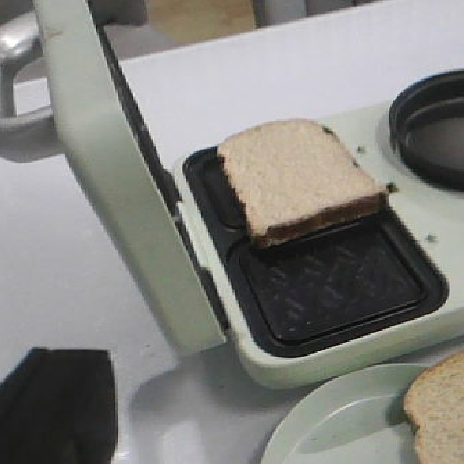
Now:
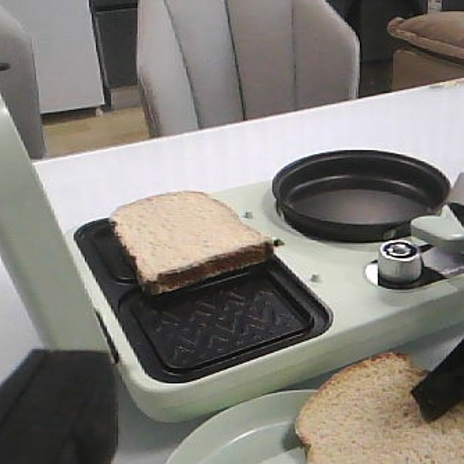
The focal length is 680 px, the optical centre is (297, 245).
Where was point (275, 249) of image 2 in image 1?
[389, 197]
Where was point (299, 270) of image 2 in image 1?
[414, 226]
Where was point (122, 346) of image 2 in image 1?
[232, 309]
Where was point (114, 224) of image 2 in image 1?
[223, 159]
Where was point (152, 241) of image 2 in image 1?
[261, 183]
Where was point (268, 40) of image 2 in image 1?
out of view
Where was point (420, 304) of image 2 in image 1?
out of view
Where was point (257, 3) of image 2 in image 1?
out of view
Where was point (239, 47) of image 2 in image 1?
out of view
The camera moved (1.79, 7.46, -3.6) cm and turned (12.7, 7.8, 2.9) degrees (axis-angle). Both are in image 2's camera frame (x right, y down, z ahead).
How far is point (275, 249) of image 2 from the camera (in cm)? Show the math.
Match in image 1: (389, 197)
Lens distortion: small
With the camera's turn undone = (389, 197) rotated by (-12.7, -7.8, -2.9) degrees = (297, 346)
Shift in y = 346 − 249 = 97 px
Pixels from centre = 346 − 245 = 101 px
Depth = (focal length × move down − pixels from centre × move ahead) / shift = (680 × 7.46 − 101 × (-3.6)) / 97 = (5072.8 − (-363.6)) / 97 = 5436.4 / 97 = 56.0 cm
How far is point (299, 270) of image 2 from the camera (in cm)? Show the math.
Match in image 1: (414, 226)
Lens distortion: small
With the camera's turn undone = (414, 226) rotated by (-12.7, -7.8, -2.9) degrees = (324, 374)
Shift in y = 374 − 270 = 104 px
Pixels from centre = 374 − 245 = 129 px
Depth = (focal length × move down − pixels from centre × move ahead) / shift = (680 × 7.46 − 129 × (-3.6)) / 104 = (5072.8 − (-464.4)) / 104 = 5537.2 / 104 = 53.2 cm
